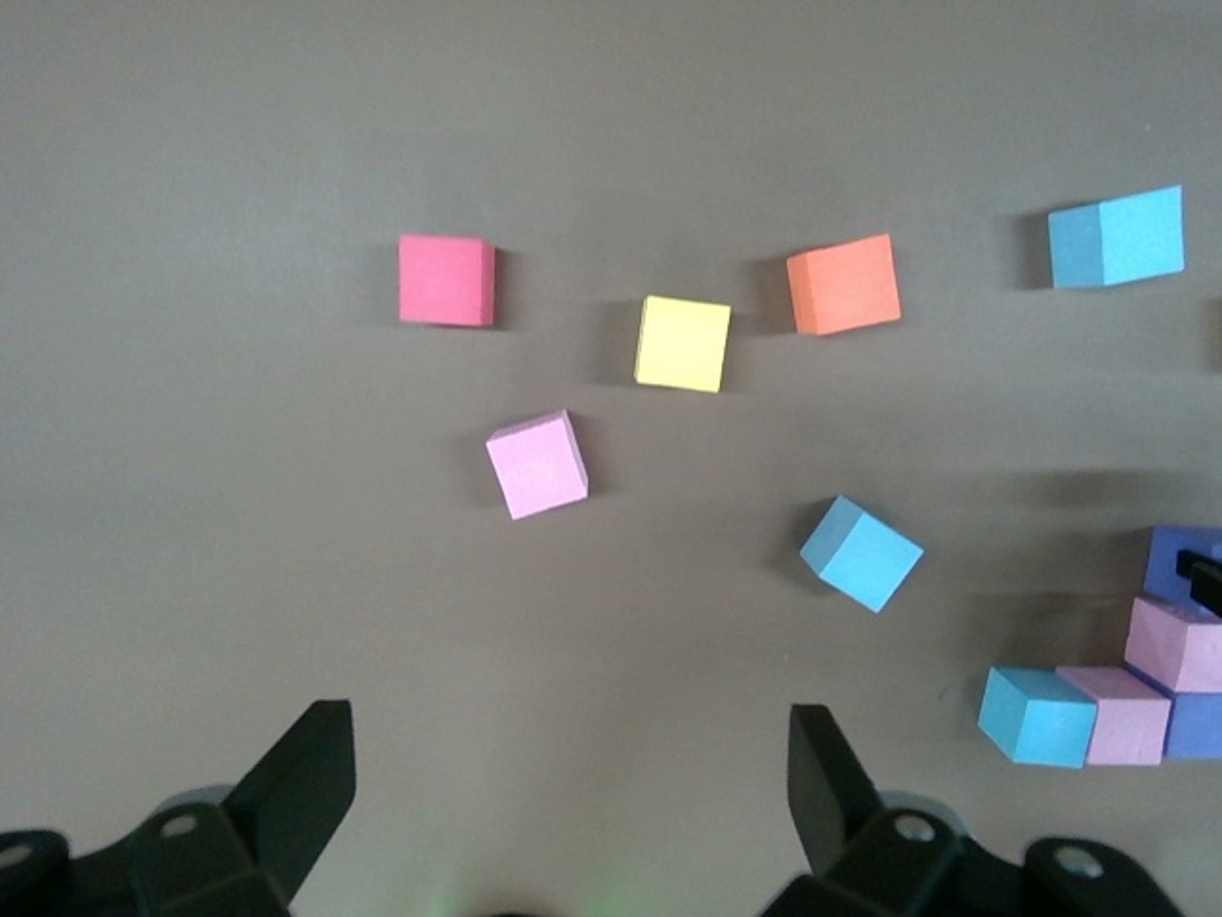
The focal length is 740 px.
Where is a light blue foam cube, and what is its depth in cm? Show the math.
Pixel: (860, 554)
Edge pixels: (817, 525), (900, 584)
Apparent size = √((900 − 817)² + (584 − 525)²) = 102 px
True size ≈ 7.9 cm
Depth = focal length × true size ÷ apparent size = 740 × 7.9 ÷ 102 = 57.3 cm
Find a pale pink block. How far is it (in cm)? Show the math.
Pixel: (537, 457)
Edge pixels: (525, 422), (551, 508)
Apparent size = √((551 − 525)² + (508 − 422)²) = 90 px
True size ≈ 6.8 cm
Depth = focal length × true size ÷ apparent size = 740 × 6.8 ÷ 90 = 55.9 cm
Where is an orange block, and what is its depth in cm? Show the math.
Pixel: (842, 285)
Edge pixels: (836, 248), (852, 326)
Apparent size = √((852 − 836)² + (326 − 248)²) = 80 px
True size ≈ 5.7 cm
Depth = focal length × true size ÷ apparent size = 740 × 5.7 ÷ 80 = 52.7 cm
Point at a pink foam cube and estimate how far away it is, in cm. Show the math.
Pixel: (447, 272)
Edge pixels: (400, 280), (493, 280)
Apparent size = 493 − 400 = 93 px
True size ≈ 6.6 cm
Depth = focal length × true size ÷ apparent size = 740 × 6.6 ÷ 93 = 52.5 cm
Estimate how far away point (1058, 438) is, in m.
0.624
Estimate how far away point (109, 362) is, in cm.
58.9
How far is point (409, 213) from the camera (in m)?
0.573
